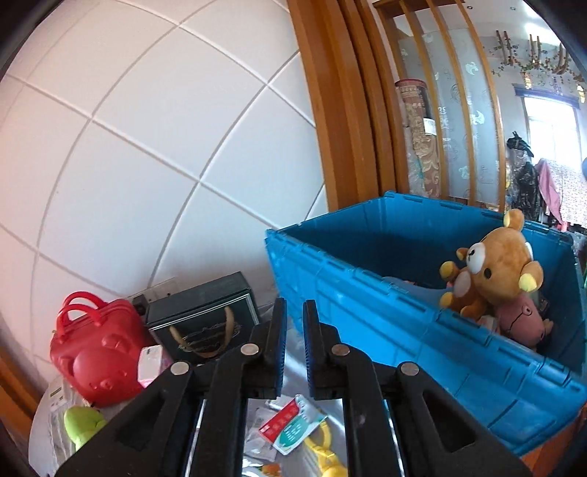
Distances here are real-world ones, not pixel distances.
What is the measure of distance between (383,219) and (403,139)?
566 millimetres

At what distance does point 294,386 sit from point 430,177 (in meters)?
1.169

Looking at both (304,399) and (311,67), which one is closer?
(304,399)

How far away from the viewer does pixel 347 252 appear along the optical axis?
22.84 inches

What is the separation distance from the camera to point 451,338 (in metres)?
0.146

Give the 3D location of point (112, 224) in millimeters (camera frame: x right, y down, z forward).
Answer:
(-506, -68, 489)

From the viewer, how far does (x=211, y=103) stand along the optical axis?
0.560m

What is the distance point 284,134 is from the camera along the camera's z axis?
72.6cm

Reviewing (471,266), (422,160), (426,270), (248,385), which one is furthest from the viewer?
(422,160)

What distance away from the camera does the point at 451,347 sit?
14.3 cm

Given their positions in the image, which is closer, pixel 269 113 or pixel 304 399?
pixel 304 399

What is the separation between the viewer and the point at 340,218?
0.548m

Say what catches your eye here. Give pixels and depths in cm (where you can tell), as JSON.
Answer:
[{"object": "brown bear plush", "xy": [495, 264]}, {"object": "blue crate", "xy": [385, 323], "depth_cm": 21.1}]

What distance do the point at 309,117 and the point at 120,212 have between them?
727 millimetres

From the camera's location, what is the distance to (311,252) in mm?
334

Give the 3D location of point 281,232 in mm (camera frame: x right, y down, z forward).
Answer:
(-20, -32, 441)

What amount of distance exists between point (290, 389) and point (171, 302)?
0.346m

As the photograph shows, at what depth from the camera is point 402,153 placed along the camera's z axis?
35.59 inches
